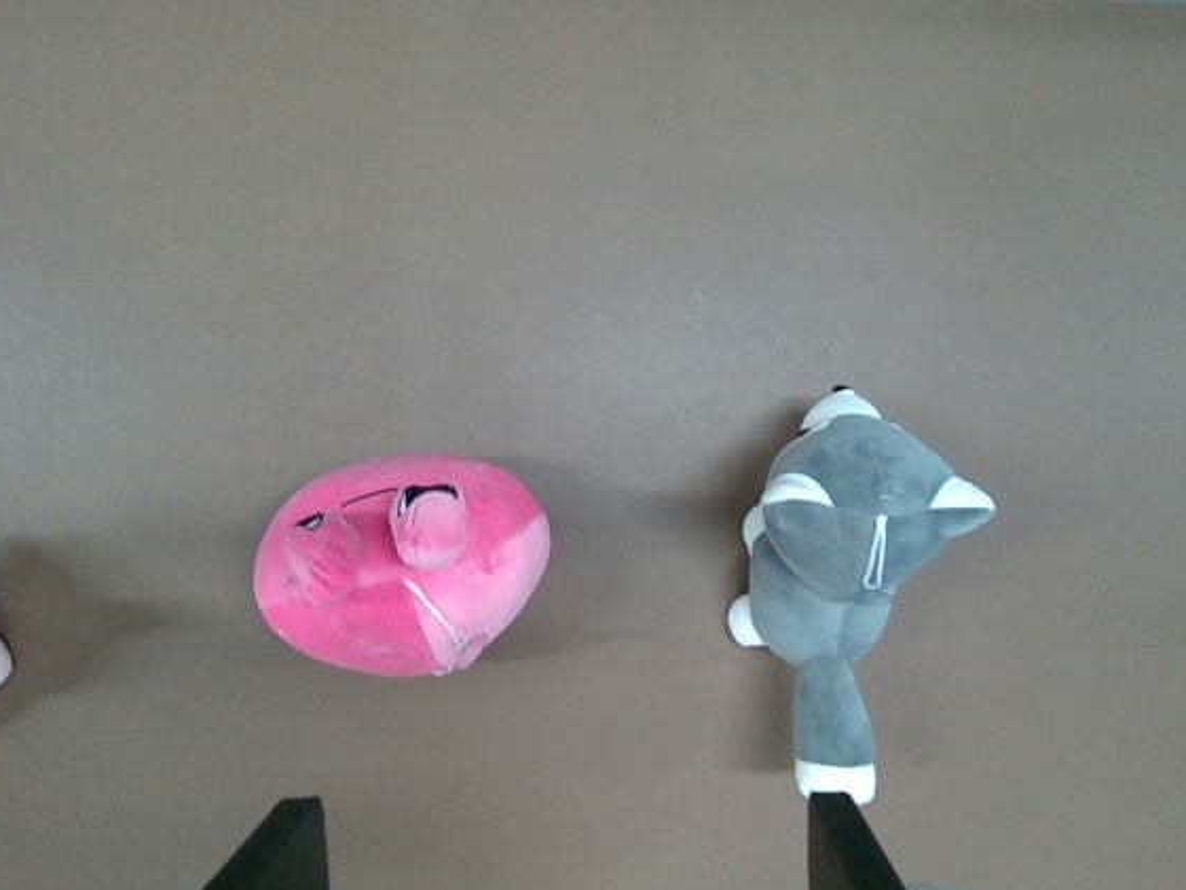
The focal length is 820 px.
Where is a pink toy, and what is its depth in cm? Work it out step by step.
Pixel: (398, 561)
Edges: (256, 565), (544, 565)
Apparent size = 544 - 256 = 288 px
Real size: about 17.2 cm
Depth = focal length * real size / apparent size = 820 * 17.2 / 288 = 49.0 cm
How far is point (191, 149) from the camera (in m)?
0.580
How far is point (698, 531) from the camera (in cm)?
62.9
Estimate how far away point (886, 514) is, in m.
0.479
